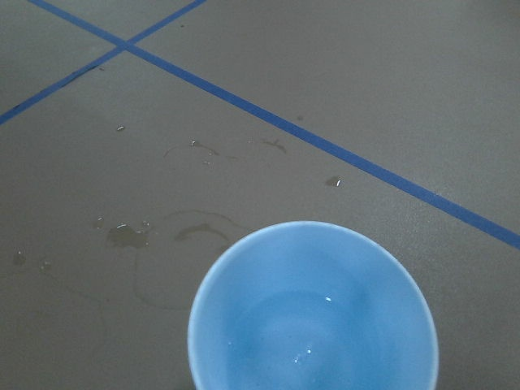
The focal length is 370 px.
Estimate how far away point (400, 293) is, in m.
0.130
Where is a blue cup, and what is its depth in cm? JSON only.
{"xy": [305, 306], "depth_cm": 17.7}
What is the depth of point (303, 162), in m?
0.268
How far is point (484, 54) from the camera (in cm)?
33.9
